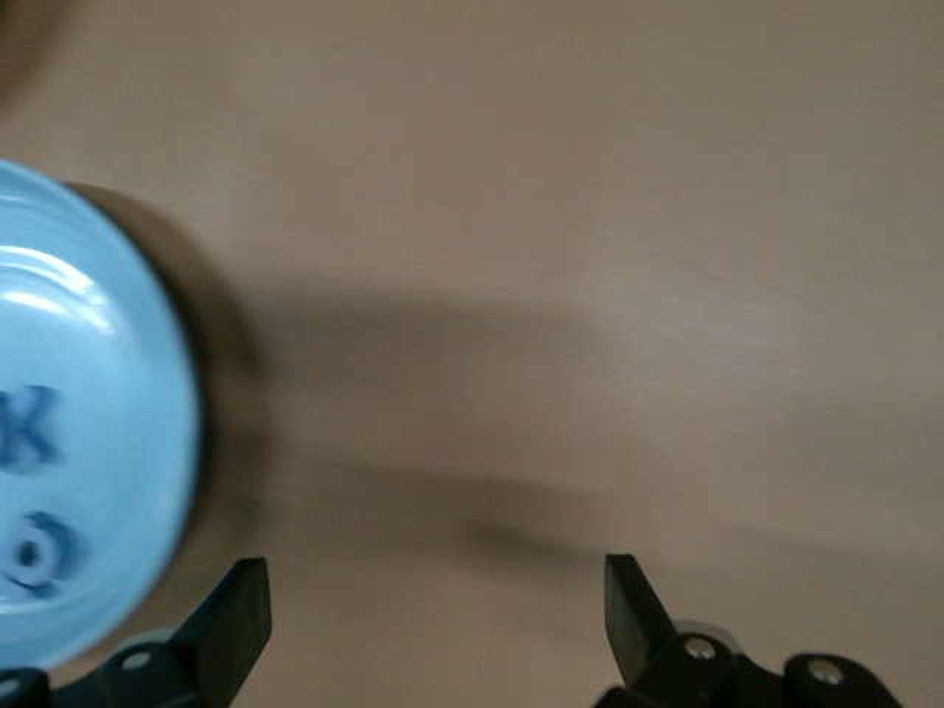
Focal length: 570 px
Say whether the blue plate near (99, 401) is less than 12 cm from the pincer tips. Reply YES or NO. NO
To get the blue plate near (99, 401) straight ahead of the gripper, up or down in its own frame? up
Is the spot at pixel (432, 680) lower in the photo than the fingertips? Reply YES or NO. YES
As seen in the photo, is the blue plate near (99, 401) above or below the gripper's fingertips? above
